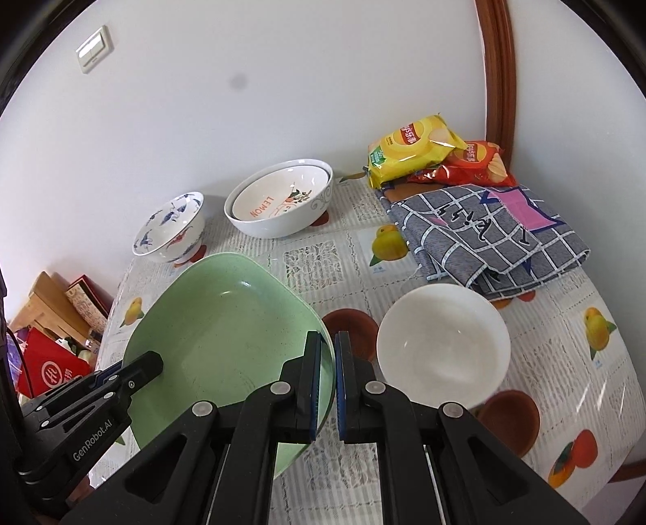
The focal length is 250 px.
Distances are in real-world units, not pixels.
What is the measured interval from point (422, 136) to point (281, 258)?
310mm

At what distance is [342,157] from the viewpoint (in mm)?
503

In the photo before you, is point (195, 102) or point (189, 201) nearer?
point (195, 102)

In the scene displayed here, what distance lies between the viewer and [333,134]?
46.7 centimetres

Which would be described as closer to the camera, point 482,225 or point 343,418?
point 343,418

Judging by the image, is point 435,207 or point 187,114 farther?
point 187,114

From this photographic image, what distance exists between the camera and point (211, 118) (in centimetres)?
40.0

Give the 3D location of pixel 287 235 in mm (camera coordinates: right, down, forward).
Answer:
(-59, -46, 417)

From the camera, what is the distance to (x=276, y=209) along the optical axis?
0.46m

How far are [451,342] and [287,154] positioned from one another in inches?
17.73

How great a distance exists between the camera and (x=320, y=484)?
16.8 centimetres

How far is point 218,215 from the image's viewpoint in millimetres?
535

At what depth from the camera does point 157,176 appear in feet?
1.48

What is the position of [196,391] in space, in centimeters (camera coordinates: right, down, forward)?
(-8.6, 8.5, 13.7)

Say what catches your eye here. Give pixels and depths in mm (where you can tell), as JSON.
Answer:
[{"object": "green square plate", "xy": [225, 323], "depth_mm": 160}, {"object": "red bag", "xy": [50, 364]}, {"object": "folded checked cloth", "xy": [485, 229], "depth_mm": 293}, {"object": "plain white bowl", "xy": [442, 343], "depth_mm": 228}]

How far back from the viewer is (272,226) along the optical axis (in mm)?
361

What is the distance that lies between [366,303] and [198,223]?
32.7 centimetres

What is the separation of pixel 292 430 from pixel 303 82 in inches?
20.01
